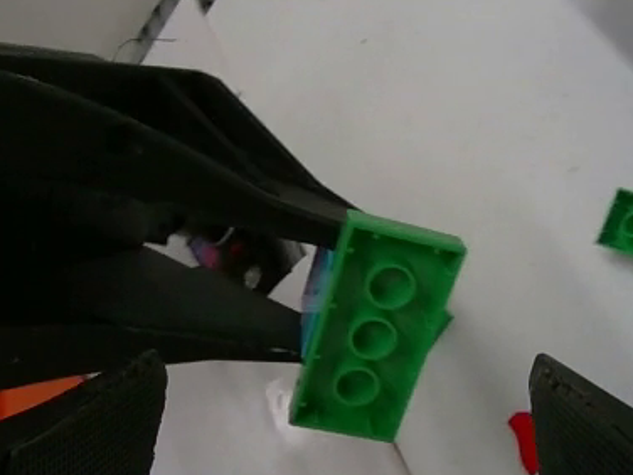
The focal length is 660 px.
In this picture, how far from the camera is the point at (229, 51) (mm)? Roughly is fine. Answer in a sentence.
Measured from the camera, the point at (229, 51) is 696 mm away.
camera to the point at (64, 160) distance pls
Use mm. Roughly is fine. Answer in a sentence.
From where the picture was taken, the point at (64, 160) is about 150 mm away.
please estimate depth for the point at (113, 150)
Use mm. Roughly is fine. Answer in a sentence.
In camera coordinates, the point at (113, 150) has a depth of 156 mm.
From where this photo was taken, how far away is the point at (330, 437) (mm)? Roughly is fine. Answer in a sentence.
The distance between the lens and the point at (330, 437) is 478 mm.
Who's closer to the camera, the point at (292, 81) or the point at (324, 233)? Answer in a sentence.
Between the point at (292, 81) and the point at (324, 233), the one more in the foreground is the point at (324, 233).
